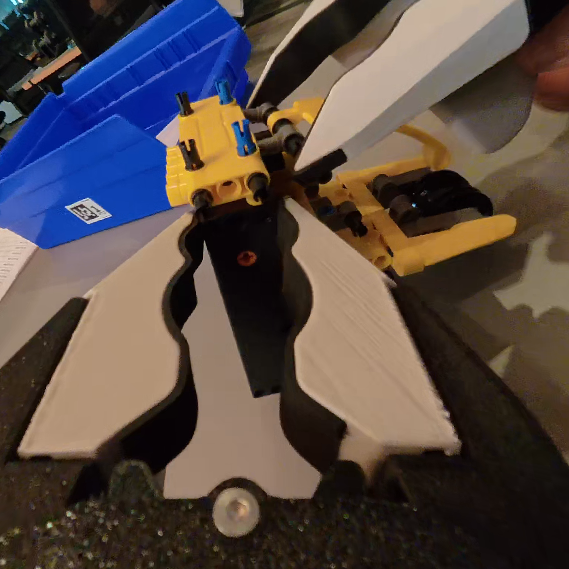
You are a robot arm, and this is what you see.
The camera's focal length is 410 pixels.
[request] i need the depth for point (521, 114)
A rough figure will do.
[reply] About 5 inches.
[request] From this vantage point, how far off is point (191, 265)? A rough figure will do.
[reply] Point (191, 265) sits about 4 inches away.
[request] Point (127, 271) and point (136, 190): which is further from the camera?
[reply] Point (136, 190) is deeper.
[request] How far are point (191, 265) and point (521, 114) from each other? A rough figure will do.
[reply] My estimate is 4 inches.
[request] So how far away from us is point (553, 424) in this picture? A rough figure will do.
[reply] The depth is 6 inches.
